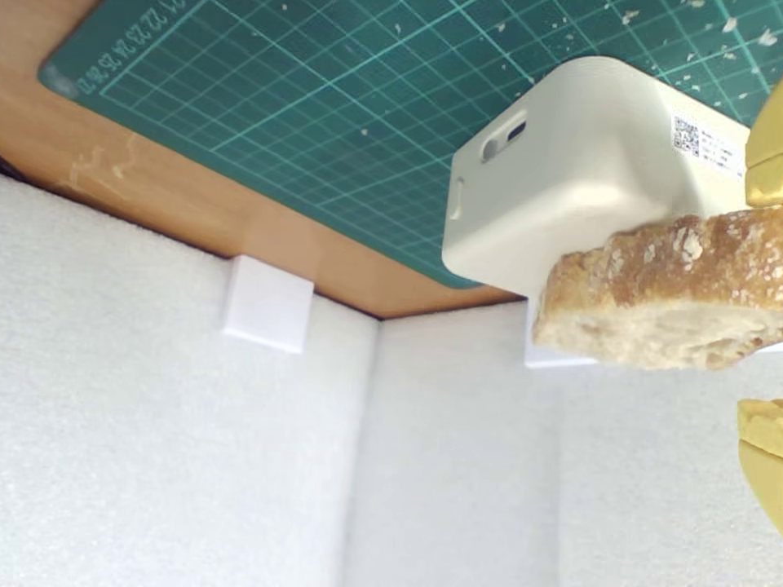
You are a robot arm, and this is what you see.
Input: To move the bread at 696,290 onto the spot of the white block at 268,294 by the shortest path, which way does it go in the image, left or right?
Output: left
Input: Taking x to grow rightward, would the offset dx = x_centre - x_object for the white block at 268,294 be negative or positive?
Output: positive
